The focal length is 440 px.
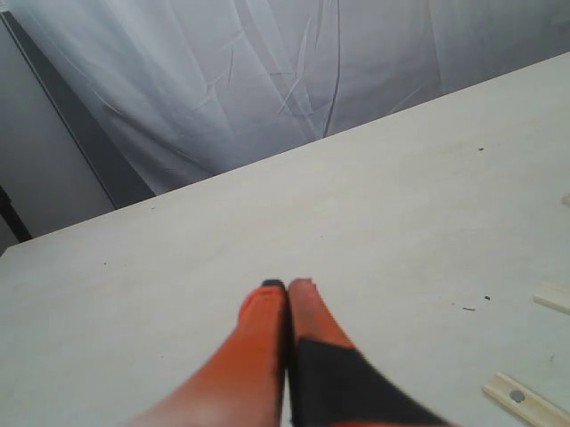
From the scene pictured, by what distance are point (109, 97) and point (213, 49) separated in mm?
229

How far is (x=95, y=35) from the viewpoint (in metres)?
0.746

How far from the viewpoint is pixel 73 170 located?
39.77 inches

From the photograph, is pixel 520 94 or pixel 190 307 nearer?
pixel 190 307

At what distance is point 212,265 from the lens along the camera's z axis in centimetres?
49.0

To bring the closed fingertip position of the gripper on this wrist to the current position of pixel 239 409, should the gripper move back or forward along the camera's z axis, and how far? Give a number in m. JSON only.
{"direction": "back", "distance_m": 0.057}

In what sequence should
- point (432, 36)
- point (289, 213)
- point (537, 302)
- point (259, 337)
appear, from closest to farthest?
point (259, 337)
point (537, 302)
point (289, 213)
point (432, 36)

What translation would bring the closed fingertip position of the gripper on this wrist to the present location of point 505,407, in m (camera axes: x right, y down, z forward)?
(0.129, 0.094, 0.141)

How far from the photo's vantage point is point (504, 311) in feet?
1.056

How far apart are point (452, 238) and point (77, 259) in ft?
1.584

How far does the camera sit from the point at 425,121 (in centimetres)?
63.4

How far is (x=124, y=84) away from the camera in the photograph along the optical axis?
80.4cm

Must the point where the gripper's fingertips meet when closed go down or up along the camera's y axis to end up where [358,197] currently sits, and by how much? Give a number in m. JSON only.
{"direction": "up", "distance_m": 0.028}

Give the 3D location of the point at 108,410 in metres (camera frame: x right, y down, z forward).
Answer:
(-0.142, 0.176, 0.359)

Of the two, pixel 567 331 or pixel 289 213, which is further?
pixel 289 213

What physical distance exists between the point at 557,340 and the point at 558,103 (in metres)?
0.378

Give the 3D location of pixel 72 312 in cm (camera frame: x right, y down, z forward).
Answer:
(-23.7, 13.3, 49.6)

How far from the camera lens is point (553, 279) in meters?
0.332

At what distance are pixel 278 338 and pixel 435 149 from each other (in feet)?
1.692

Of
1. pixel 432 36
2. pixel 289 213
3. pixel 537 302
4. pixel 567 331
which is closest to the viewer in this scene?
pixel 567 331

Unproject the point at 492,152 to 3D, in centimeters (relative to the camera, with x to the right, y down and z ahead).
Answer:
(24.0, -4.7, 50.8)

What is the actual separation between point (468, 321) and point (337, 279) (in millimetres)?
118

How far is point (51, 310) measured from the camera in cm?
51.6

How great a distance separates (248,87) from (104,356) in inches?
20.41

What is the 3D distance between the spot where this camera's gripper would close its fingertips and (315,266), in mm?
317

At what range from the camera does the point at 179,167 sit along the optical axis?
93.0cm
